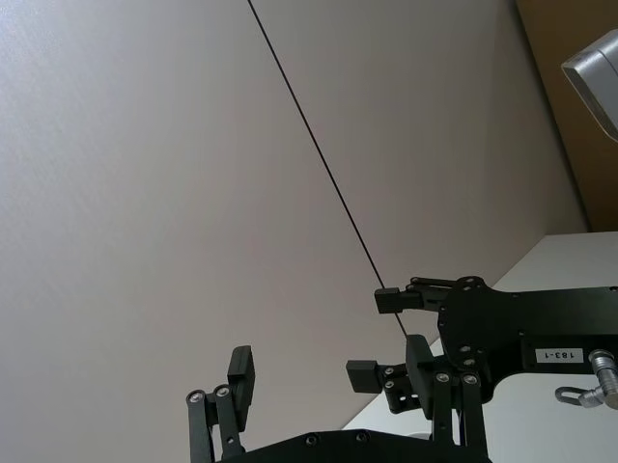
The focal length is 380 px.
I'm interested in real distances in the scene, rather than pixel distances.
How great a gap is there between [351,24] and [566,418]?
65.0 centimetres

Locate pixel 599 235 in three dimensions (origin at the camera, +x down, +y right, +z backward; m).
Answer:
(0.005, 0.618, -0.799)

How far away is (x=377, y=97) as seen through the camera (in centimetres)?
66.0

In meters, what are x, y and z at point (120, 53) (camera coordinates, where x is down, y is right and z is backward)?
(-0.220, -0.230, -0.460)

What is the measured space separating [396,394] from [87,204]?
401 mm

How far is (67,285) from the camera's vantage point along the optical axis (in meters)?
0.429

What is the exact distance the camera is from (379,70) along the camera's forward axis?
665 mm

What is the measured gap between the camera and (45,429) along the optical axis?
41.5 centimetres

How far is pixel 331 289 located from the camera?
0.604 metres

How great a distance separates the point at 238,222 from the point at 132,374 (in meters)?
0.232

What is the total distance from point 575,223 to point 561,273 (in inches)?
13.32

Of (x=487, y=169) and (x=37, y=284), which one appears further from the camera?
(x=487, y=169)

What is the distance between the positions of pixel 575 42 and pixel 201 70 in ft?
2.513

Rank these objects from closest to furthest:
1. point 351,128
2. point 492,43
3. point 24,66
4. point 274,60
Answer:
1. point 24,66
2. point 274,60
3. point 351,128
4. point 492,43

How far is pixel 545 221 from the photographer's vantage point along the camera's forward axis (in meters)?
0.906

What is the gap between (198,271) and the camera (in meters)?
0.502

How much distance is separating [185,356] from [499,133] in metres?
0.765

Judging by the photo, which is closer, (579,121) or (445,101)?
(445,101)

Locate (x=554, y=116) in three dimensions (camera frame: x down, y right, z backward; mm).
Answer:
(-277, 584, -890)

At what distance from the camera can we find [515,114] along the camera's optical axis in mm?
855

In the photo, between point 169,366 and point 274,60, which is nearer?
point 169,366

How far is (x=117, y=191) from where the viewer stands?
456mm

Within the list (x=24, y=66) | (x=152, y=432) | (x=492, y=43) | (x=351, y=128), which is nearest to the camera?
(x=24, y=66)
